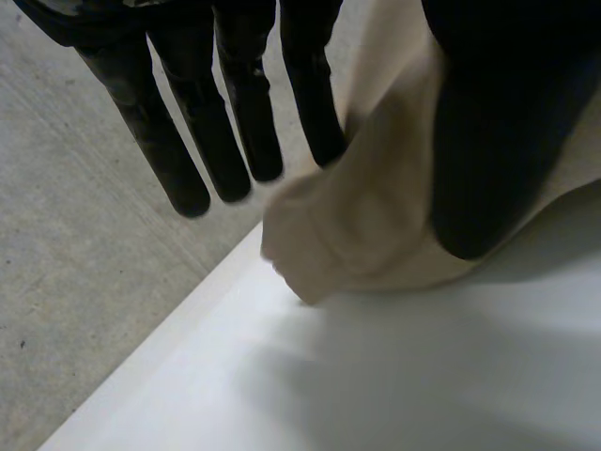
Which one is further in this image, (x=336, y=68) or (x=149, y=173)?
(x=336, y=68)

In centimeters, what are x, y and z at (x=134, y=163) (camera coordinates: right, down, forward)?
(-23.5, -9.3, 51.8)

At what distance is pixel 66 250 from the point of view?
461mm

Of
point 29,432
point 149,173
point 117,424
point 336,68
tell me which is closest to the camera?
point 117,424

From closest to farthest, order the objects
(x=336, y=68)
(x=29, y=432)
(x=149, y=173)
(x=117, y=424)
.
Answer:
(x=117, y=424), (x=29, y=432), (x=149, y=173), (x=336, y=68)

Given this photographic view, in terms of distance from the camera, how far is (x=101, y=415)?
0.343 meters

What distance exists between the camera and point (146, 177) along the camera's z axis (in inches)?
20.61

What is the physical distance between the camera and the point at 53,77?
480 mm

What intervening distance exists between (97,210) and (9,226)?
9.4 centimetres

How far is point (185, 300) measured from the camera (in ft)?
1.690

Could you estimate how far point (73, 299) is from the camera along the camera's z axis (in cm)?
45.8

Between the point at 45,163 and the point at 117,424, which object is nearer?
the point at 117,424

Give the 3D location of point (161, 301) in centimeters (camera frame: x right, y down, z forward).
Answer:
(-19.5, 10.1, 51.0)

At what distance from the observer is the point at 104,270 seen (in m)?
0.480

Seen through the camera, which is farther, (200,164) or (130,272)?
(200,164)

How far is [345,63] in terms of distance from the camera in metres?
0.749

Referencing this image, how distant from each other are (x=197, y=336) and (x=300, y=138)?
1.434 feet

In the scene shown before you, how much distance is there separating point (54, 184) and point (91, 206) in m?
0.049

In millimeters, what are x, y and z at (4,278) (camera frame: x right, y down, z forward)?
(-347, 58, 426)

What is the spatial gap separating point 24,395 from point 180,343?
230 millimetres

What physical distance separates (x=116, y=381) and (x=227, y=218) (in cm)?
26.6

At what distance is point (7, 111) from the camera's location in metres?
0.450

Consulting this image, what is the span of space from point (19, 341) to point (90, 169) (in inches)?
8.84
